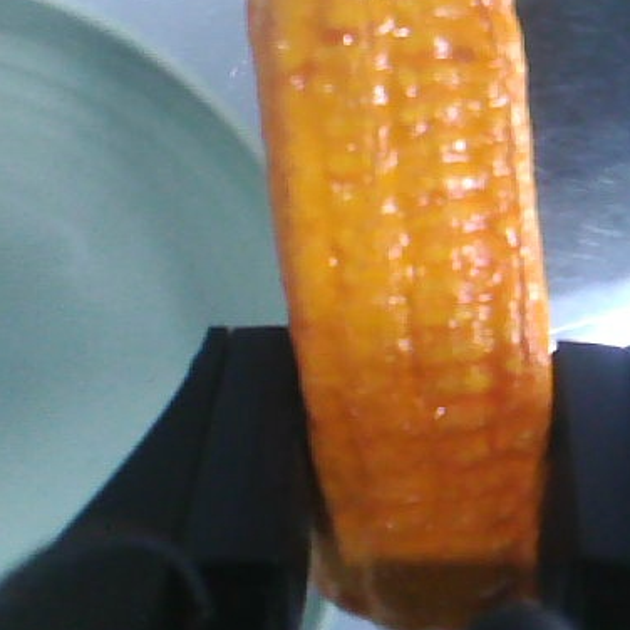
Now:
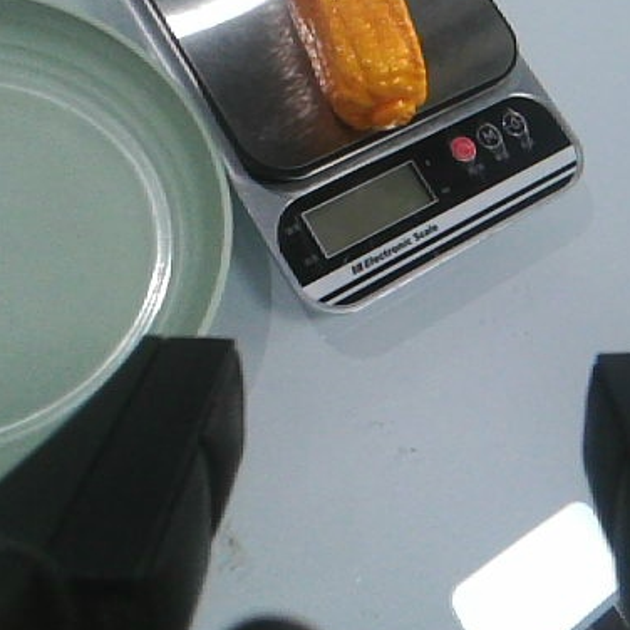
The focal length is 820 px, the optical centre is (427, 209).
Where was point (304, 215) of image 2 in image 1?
hidden
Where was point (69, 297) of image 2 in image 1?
hidden
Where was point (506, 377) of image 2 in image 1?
out of view
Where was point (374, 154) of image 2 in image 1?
hidden
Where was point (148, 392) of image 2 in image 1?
on the gripper
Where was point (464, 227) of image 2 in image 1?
out of view
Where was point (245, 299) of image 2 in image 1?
hidden
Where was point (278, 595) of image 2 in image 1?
out of view
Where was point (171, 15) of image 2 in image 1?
hidden
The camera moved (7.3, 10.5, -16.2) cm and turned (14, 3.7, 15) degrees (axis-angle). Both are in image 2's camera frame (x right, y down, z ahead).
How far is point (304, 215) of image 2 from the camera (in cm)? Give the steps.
In image 1: hidden, so can't triangulate
Estimated depth ≈ 32.6 cm
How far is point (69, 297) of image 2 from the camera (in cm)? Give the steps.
In image 1: hidden, so can't triangulate
Estimated depth ≈ 30.8 cm
